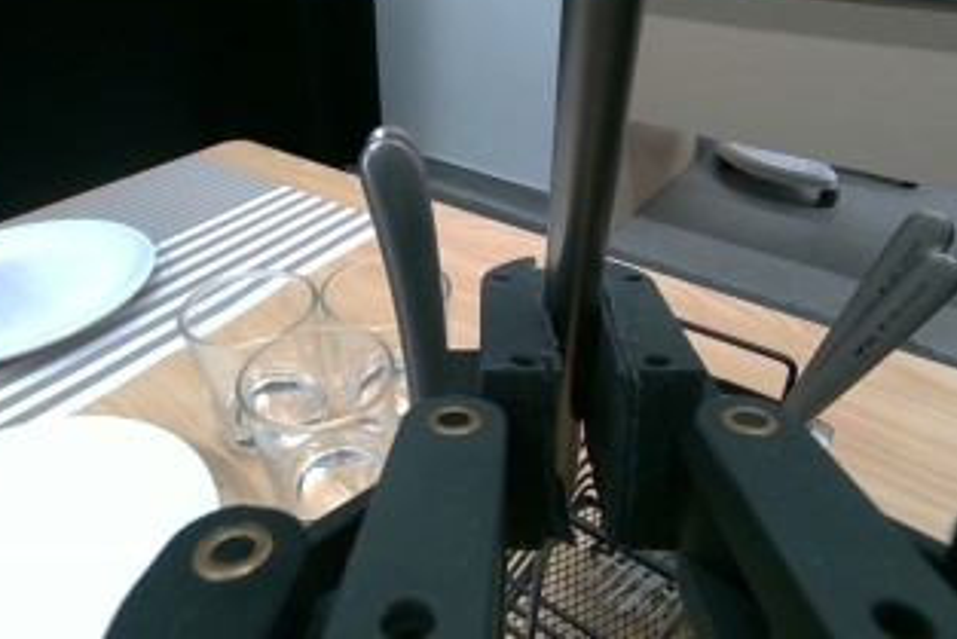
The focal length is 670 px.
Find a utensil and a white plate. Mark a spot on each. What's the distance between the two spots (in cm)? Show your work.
Utensil: at (392, 172), depth ≈ 16.6 cm
White plate: at (16, 285), depth ≈ 51.6 cm
Difference in the image plane ≈ 35.5 cm
Depth difference = 51.6 - 16.6 = 35.0 cm
Straight-line distance = sqrt(difference in the image plane^2 + depth difference^2) = sqrt(35.5^2 + 35.0^2) = 49.9 cm
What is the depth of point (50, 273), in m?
0.532
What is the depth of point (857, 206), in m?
1.917
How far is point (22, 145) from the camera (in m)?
1.412
